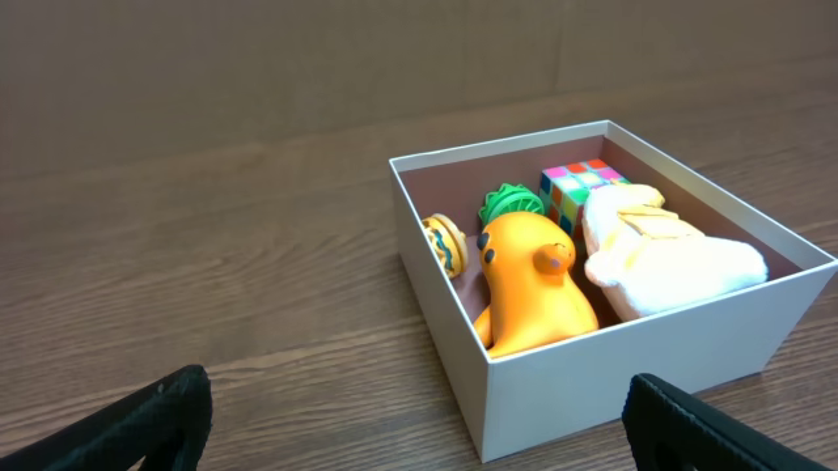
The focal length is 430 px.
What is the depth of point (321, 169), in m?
0.502
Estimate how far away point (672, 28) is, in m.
0.631
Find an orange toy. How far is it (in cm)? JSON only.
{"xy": [537, 314], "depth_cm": 23.3}
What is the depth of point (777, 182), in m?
0.428
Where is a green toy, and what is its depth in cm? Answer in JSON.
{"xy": [513, 198], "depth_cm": 34.1}
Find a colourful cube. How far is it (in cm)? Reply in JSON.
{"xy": [568, 182], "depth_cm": 34.2}
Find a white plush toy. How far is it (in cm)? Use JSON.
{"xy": [661, 267], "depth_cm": 24.0}
